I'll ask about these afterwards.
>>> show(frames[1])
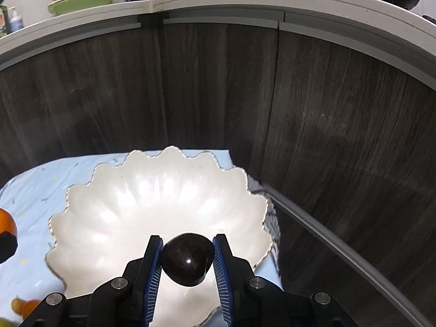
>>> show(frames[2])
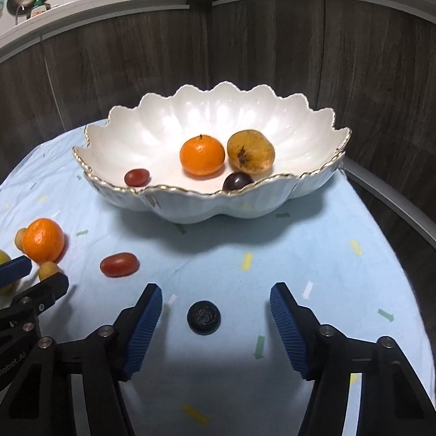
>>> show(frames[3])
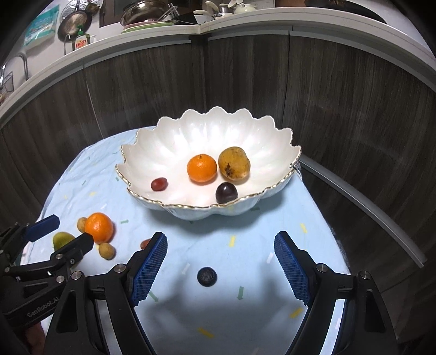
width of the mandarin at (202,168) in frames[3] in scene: 2 inches
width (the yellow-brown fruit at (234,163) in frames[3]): 2 inches
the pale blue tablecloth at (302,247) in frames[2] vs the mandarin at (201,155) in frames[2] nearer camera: the pale blue tablecloth
